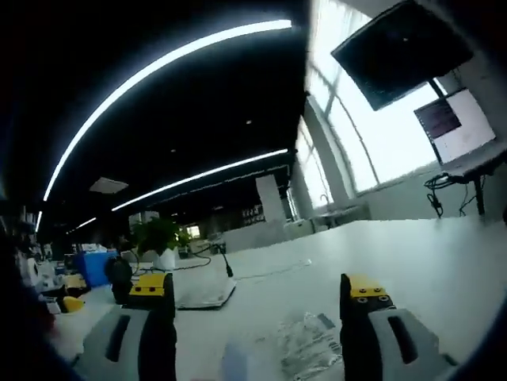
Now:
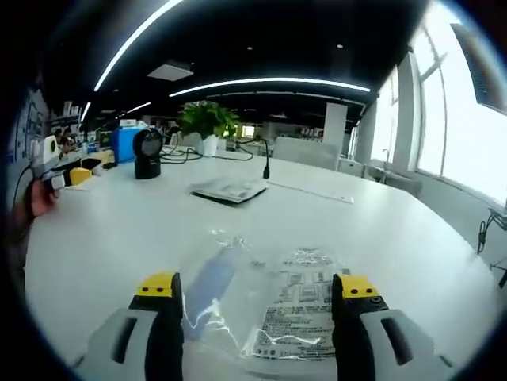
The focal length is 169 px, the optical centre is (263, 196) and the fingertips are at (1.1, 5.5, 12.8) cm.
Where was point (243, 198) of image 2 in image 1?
[222, 301]
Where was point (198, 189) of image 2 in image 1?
[181, 304]
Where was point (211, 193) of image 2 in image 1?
[194, 304]
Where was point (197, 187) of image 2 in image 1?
[180, 303]
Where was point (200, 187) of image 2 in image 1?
[182, 302]
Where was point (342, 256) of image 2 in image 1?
[327, 309]
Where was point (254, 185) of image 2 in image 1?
[225, 286]
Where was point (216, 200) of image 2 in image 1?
[201, 309]
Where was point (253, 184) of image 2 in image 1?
[224, 286]
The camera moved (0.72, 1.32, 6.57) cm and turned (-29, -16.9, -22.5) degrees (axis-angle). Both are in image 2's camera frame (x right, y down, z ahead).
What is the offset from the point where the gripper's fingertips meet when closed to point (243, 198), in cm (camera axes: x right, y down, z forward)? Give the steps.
Same point in image 1: (222, 301)
Lens distortion: too large to triangulate
Depth ≈ 30.0 cm
Right of the camera ≈ -3.6 cm
Down from the camera ≈ 0.5 cm
From the fingertips = (right, down, depth) - fingertips = (-3.6, 0.5, 30.0) - (1.1, 5.5, 12.8) = (-4.7, -5.0, 17.2) cm
Between the fingers? no
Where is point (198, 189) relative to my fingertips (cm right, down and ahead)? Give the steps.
Same point in image 1: (181, 304)
Lens distortion: too large to triangulate
Depth ≈ 32.6 cm
Right of the camera ≈ -13.3 cm
Down from the camera ≈ -1.4 cm
From the fingertips = (right, down, depth) - fingertips = (-13.3, -1.4, 32.6) - (1.1, 5.5, 12.8) = (-14.4, -6.9, 19.8) cm
Between the fingers? no
